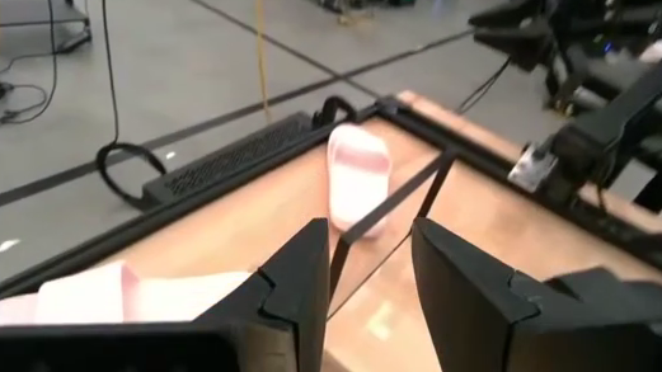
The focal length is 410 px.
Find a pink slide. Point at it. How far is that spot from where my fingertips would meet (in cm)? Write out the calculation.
Where the fingertips would meet: at (370, 232), depth: about 11.0 cm
Pink slide: at (358, 158), depth: about 63.5 cm
Forward = object depth - fingertip depth = 63.5 - 11.0 = 52.5 cm
Right of the fingertips: about 3.1 cm
Down from the fingertips: about -2.3 cm
Total distance = sqrt(forward^2 + right^2 + down^2) = sqrt(52.5^2 + 3.1^2 + (-2.3)^2) = 52.6 cm
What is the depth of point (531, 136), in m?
2.892
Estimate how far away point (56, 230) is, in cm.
145.2
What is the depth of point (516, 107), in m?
3.260
